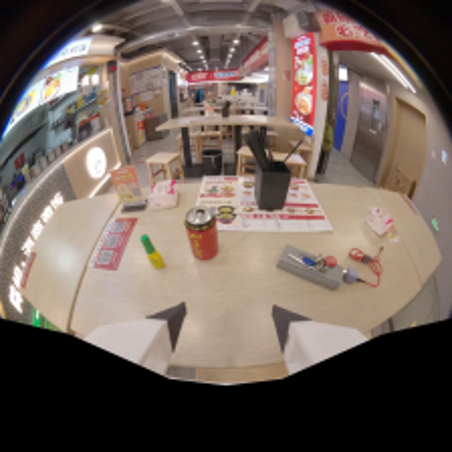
From this photo, how wide is the red can near (202, 233)? Reply in plain English.
Answer:
roughly 56mm
Distance of the flat grey case near (311, 267) from the lens? Reply in plain English.
Answer:
334mm or so.
How much length does the red can near (202, 233) have? Reply in plain English.
Answer:
115mm or so.
what is distance of the yellow-green marker near (152, 251) to the camera
Reply in plain English.
Answer:
Close to 345mm.
Now determine: the red can near (202, 233) or the black utensil holder near (273, 184), which is farther from the camera? Reply in plain English.
Answer:
Farther: the black utensil holder
Which has the larger depth value, the printed menu mat near (279, 220) or the keychain near (329, 261)? Reply in plain English.
Answer:
the printed menu mat
